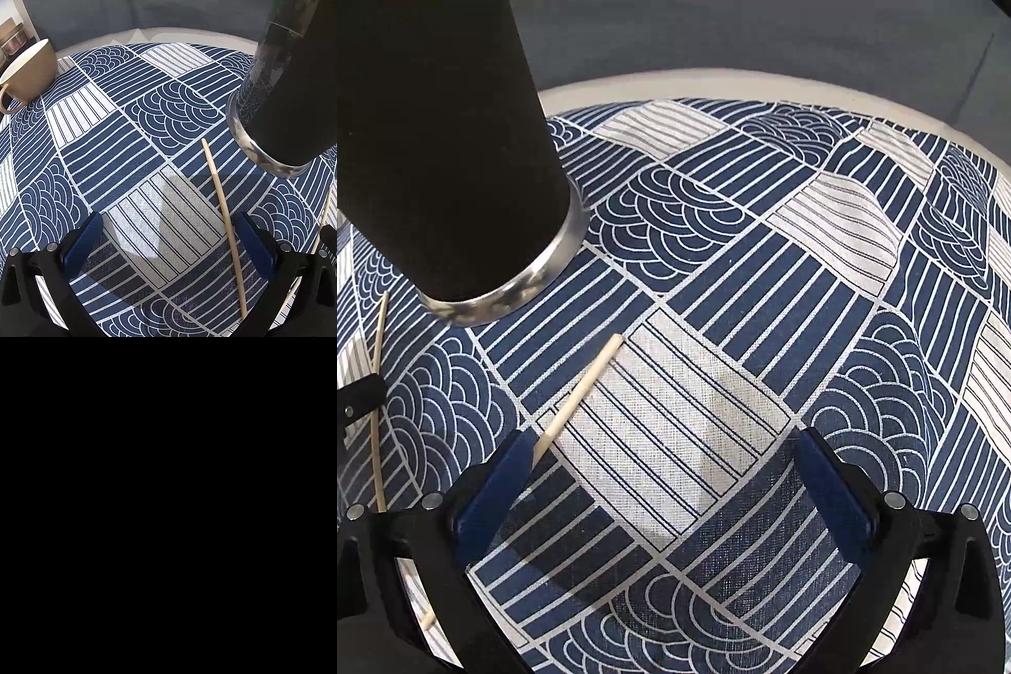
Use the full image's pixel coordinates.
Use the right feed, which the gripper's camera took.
Prompt: Which sits further from the lens, the tall black cylindrical holder near (441, 157) or the chopstick near (576, 398)? Tell me briefly.
Response: The chopstick is the more distant one.

Prompt: Which sits further from the lens, point (752, 549) or point (859, 478)? Tell me briefly.
Response: Point (752, 549) is the more distant one.

Prompt: Which sits further from the lens, point (588, 548) or point (438, 362)? Tell me briefly.
Response: Point (438, 362) is the more distant one.

Prompt: i need the depth for point (564, 578)
I need it in inches. Tell me briefly.
Response: That's 3.7 in.

Prompt: Find the depth of point (704, 356). I need it in inches. Tell me briefly.
Response: I'd say 5.1 in.

